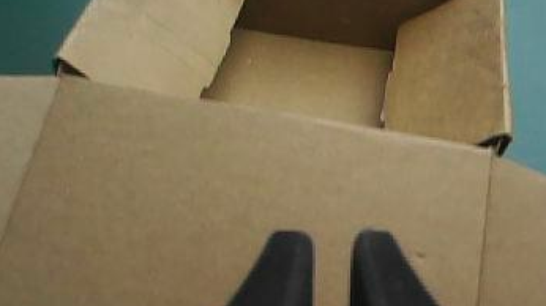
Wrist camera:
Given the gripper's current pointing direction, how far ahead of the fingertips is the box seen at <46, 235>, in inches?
11.2 inches more.
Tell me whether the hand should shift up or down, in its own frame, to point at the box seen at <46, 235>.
Move the gripper down.
